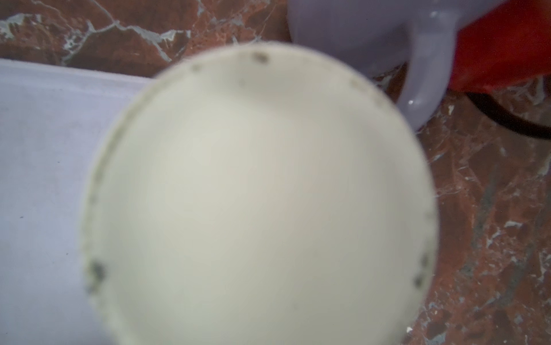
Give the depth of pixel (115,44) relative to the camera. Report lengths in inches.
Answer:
4.8 in
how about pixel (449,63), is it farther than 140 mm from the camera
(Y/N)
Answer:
N
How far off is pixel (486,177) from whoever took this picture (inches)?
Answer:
5.8 in
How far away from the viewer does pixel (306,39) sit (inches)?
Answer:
4.3 in
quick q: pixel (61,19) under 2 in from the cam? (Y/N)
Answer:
N
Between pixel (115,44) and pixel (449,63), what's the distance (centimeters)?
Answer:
17.1 cm
